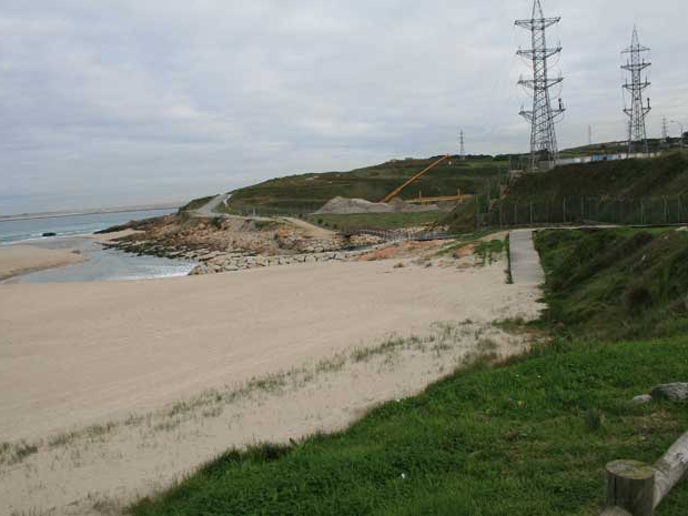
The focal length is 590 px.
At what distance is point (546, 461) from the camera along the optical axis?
18.4 feet

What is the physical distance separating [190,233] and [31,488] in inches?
2770

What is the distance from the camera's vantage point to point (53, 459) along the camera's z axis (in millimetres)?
8860

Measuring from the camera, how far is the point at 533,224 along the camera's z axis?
1663 inches

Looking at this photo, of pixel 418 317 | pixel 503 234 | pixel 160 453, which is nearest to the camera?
pixel 160 453

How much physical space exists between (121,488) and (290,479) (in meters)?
2.58

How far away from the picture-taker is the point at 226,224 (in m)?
77.8

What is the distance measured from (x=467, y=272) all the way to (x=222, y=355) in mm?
13836

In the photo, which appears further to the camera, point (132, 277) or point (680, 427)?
point (132, 277)

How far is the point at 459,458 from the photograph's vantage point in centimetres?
597

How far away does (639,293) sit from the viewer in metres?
13.5

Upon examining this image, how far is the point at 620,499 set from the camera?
3430 mm

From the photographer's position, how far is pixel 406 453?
20.3 ft

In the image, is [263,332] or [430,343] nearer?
[430,343]

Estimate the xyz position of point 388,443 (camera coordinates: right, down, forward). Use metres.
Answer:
(0.50, 2.07, 6.65)

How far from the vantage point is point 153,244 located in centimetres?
7107

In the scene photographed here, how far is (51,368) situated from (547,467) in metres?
14.8

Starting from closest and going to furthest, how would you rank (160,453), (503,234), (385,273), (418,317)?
(160,453) < (418,317) < (385,273) < (503,234)

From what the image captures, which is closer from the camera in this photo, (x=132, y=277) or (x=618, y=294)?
(x=618, y=294)

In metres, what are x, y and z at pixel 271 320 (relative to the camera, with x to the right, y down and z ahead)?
(-2.54, 2.17, 20.81)

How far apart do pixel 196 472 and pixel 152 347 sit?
38.2ft

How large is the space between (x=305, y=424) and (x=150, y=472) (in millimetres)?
2315

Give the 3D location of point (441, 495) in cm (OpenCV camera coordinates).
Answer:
(84, 206, 514)
